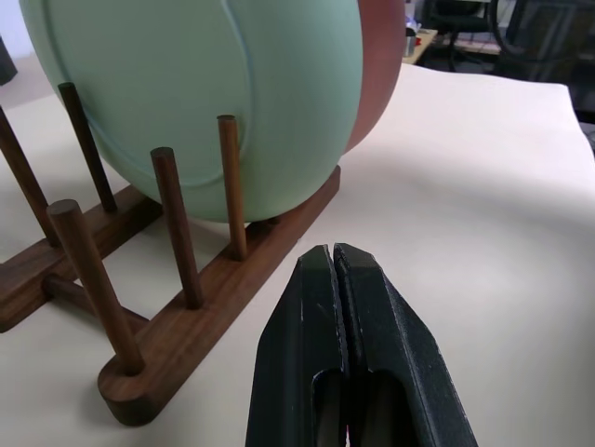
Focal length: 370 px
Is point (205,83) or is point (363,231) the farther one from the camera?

point (363,231)

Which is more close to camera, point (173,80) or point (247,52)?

point (247,52)

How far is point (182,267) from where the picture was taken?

approximately 15.6 cm

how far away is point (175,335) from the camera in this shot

approximately 16.0 cm

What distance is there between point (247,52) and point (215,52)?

approximately 1.6 cm

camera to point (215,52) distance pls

approximately 14.9 cm

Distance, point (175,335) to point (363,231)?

approximately 13.8 cm

